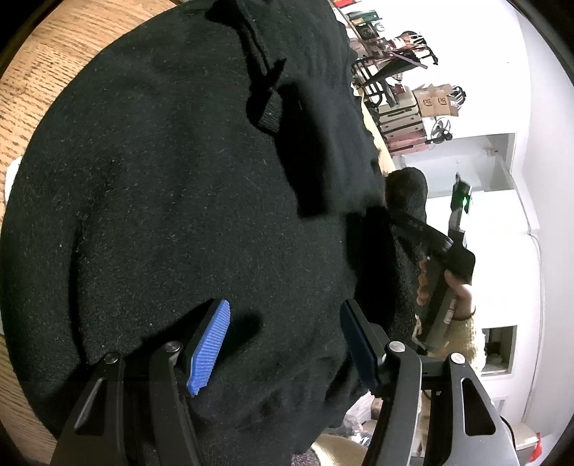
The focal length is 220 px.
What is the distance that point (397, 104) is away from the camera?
2.046 metres

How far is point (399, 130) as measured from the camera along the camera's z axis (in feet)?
7.929

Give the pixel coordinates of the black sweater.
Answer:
(161, 201)

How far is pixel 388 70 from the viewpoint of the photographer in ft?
4.592

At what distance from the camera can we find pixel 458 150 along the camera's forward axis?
311.4 cm

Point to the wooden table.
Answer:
(42, 82)

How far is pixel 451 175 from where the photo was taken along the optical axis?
3.420 metres

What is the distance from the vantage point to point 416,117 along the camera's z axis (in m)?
2.130

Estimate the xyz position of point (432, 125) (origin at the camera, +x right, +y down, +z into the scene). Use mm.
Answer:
(1983, -1583, 2157)

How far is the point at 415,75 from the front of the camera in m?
1.854

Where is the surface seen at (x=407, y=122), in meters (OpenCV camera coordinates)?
(1.607, -1.582, 2.250)

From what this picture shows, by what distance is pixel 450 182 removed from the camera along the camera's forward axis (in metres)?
3.476

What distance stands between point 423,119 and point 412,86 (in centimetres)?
49.4
